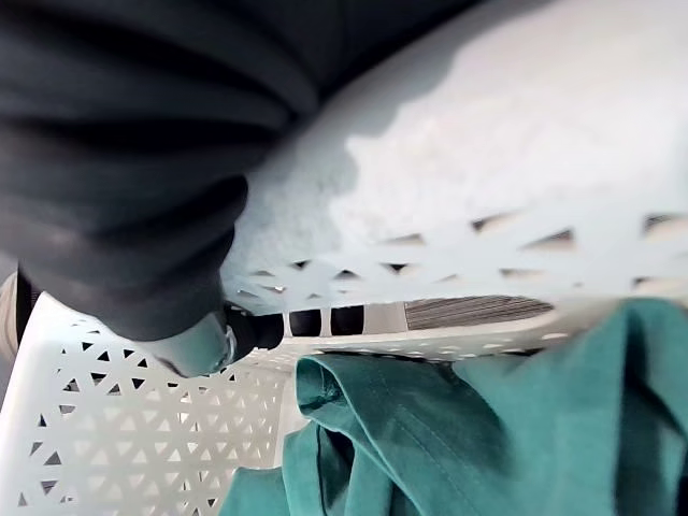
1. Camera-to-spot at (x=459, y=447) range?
approx. 119 mm
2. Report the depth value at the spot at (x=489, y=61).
approx. 43 mm
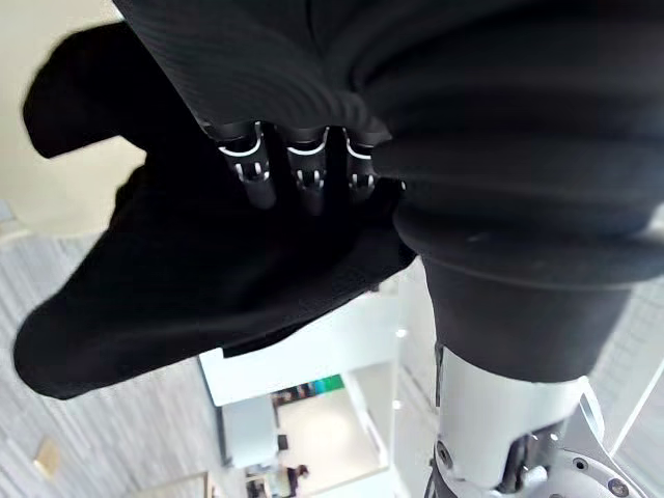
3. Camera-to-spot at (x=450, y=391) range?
approx. 87 mm
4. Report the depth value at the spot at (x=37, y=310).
approx. 124 mm
